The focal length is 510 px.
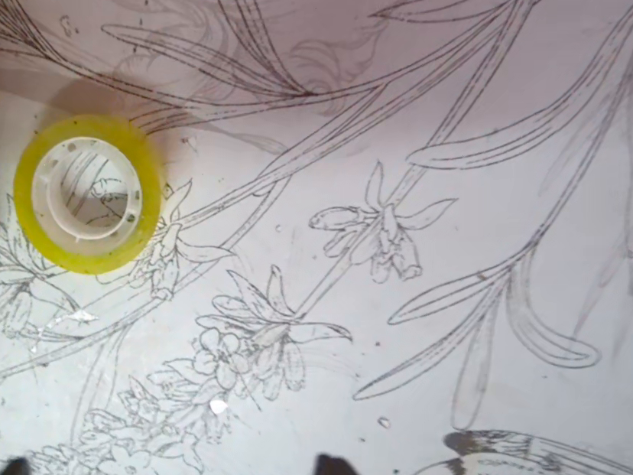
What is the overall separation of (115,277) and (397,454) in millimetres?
121

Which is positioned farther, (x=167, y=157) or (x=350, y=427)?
(x=350, y=427)

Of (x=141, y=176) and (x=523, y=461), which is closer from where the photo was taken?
(x=141, y=176)

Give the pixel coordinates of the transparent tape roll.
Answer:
[89,196]

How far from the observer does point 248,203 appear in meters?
0.18

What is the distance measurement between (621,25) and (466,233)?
73 mm

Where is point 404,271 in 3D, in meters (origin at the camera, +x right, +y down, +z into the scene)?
(0.027, 0.010, 0.193)

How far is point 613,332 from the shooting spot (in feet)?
0.69

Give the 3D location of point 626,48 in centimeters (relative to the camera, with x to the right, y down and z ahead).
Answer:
(9.1, -5.5, 18.6)

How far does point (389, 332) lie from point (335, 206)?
0.05 m

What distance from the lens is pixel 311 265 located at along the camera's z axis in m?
0.19

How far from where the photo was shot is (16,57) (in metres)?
0.15

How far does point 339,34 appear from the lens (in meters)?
0.17

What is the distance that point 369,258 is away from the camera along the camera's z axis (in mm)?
190

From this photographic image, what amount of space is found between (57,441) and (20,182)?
3.97 inches

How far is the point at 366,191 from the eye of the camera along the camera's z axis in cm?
18.4

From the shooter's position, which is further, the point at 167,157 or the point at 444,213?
the point at 444,213

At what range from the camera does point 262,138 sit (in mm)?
173
